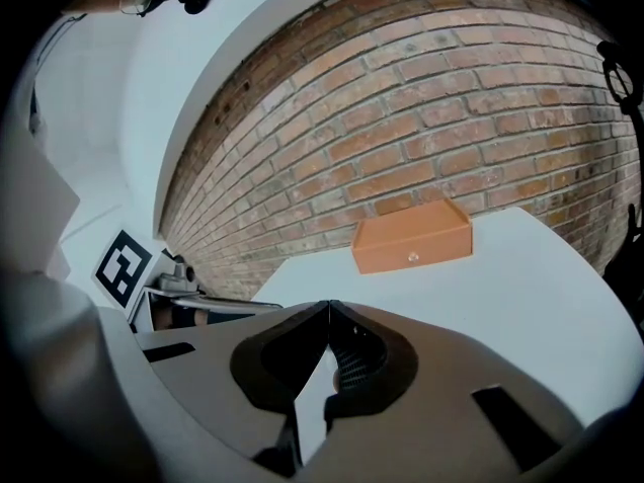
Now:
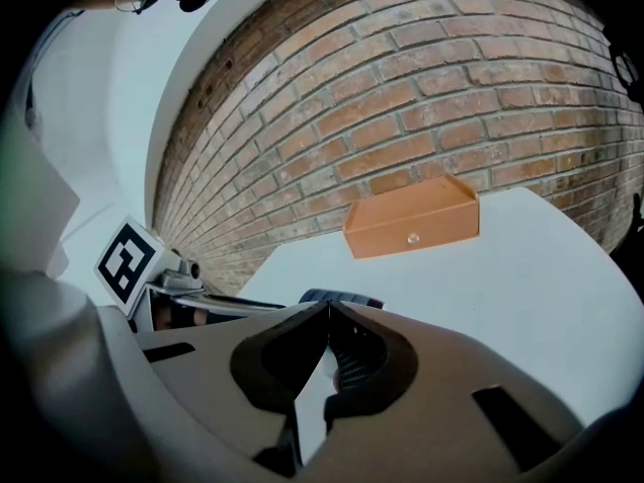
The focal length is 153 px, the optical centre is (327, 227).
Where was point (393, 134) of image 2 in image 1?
[397, 161]
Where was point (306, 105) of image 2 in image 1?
[319, 132]
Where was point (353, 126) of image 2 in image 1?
[362, 153]
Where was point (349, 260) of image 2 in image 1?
[356, 275]
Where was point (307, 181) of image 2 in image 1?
[317, 201]
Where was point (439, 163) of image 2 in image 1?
[439, 187]
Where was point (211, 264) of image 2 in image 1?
[216, 272]
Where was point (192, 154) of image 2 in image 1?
[207, 167]
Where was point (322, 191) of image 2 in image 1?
[331, 211]
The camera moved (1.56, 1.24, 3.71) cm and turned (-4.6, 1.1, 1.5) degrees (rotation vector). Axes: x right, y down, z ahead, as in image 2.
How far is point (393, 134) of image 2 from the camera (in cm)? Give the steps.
In image 1: (397, 161)
Lens distortion: too large to triangulate
Depth ≈ 28.2 cm
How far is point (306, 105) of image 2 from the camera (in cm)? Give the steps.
In image 1: (319, 132)
Lens distortion: too large to triangulate
Depth ≈ 30.3 cm
